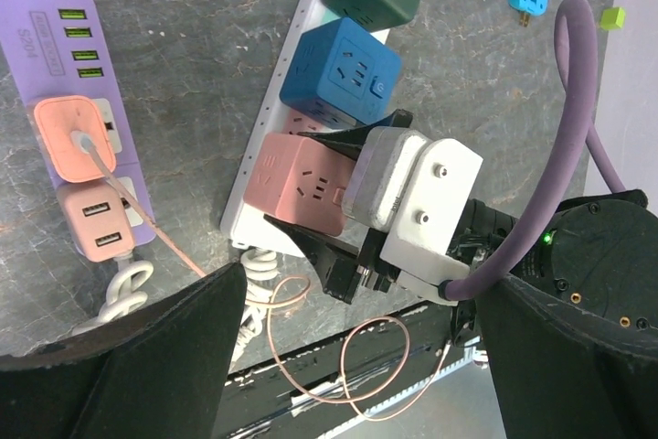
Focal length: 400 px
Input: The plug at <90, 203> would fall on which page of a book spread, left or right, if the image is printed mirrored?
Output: right
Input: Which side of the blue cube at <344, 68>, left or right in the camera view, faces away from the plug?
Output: right
